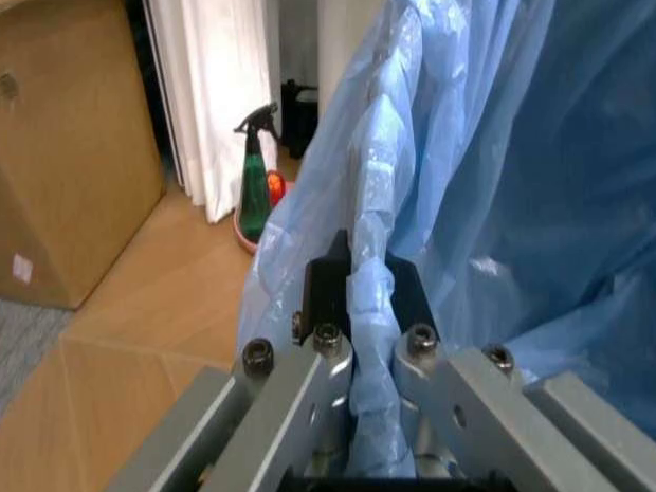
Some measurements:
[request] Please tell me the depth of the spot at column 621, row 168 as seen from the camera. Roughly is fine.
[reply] The spot at column 621, row 168 sits about 19 centimeters away.
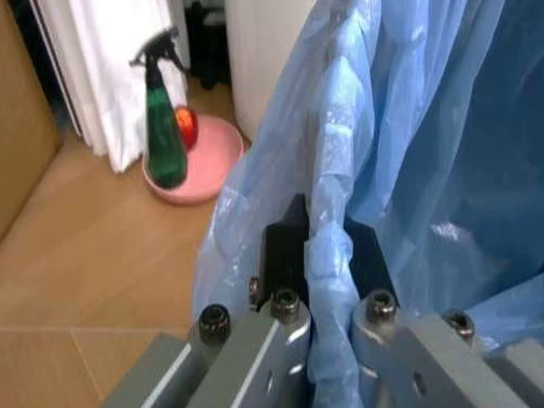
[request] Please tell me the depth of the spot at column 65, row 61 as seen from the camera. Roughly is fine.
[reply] The spot at column 65, row 61 sits about 69 centimeters away.
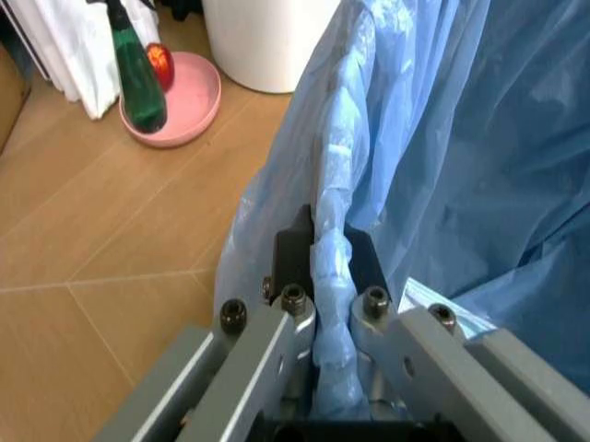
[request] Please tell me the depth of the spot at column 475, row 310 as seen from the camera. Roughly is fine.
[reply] The spot at column 475, row 310 sits about 24 centimeters away.
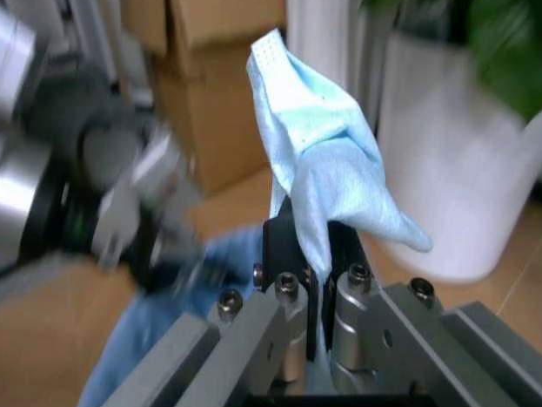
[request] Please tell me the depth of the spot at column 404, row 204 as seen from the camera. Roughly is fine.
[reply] The spot at column 404, row 204 sits about 69 centimeters away.
